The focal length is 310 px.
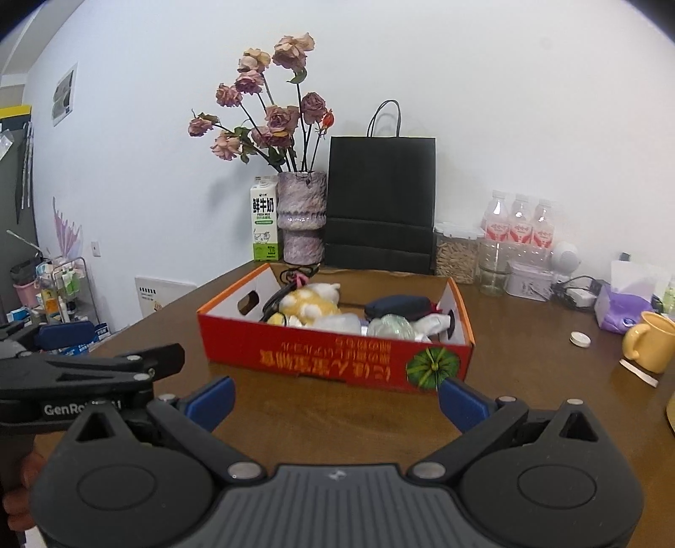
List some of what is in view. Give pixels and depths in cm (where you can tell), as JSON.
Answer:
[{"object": "yellow mug", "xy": [648, 344]}, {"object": "small white cap", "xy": [578, 338], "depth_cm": 42.7}]

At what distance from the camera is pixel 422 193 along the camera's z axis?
0.636 m

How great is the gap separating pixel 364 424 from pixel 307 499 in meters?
0.268

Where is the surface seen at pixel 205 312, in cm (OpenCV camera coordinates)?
(-17.0, 1.1, 37.5)

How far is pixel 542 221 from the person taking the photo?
63.1 cm

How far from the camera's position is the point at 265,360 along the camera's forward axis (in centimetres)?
36.7

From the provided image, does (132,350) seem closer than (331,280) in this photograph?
Yes

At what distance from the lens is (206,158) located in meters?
0.904

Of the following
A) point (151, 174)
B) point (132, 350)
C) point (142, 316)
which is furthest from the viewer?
point (142, 316)

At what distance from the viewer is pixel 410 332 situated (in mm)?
383

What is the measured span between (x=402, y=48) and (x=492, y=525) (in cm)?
90.9

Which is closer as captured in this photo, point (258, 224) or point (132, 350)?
point (132, 350)

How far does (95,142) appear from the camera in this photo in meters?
1.049

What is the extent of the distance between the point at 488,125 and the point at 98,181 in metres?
1.652

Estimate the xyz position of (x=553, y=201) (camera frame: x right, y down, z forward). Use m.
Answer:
(0.544, -0.261, 0.627)

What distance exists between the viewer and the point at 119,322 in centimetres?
143.3

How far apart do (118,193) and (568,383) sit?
5.378 ft

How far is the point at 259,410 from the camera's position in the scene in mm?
316
